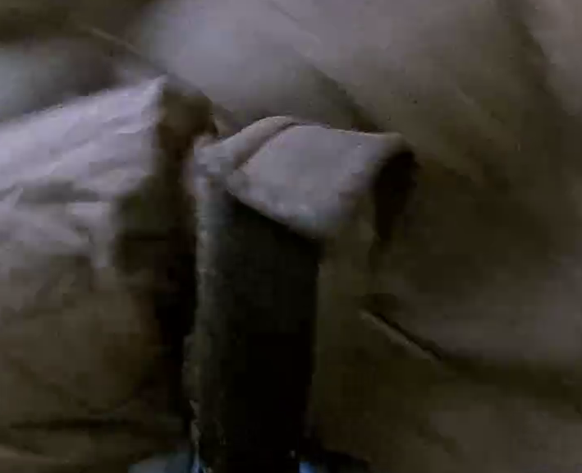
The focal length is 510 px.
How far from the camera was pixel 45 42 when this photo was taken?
23.0 centimetres

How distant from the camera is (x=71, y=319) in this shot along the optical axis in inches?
5.48

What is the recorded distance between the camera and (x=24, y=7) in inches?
8.93

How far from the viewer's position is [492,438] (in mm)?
154

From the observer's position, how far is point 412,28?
14.9 centimetres

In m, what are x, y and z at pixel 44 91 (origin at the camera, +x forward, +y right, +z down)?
(0.218, -0.117, -0.073)

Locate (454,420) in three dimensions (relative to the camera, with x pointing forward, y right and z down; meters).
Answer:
(0.158, 0.057, 0.061)

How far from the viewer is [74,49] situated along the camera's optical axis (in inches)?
8.81

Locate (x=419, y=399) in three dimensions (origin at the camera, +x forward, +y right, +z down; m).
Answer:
(0.163, 0.045, 0.054)

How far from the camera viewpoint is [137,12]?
213mm

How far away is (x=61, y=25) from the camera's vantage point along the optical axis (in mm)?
228

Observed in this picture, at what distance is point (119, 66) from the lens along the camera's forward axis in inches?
8.29
